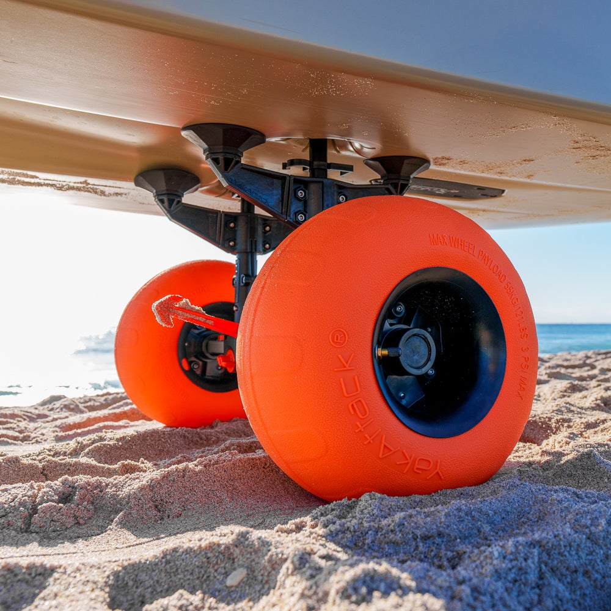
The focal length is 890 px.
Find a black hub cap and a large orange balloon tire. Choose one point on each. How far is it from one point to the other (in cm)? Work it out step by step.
Black hub cap: at (439, 352), depth ≈ 92.4 cm
Large orange balloon tire: at (365, 384), depth ≈ 80.2 cm
Gap in the image plane ≈ 8.8 cm
Depth gap = 92.4 − 80.2 = 12.2 cm
Straight-line distance = √(gap in the image plane² + depth gap²) = √(8.8² + 12.2²) = 15.0 cm
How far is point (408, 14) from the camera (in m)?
0.844
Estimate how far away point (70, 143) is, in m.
1.143
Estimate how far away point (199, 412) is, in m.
1.247
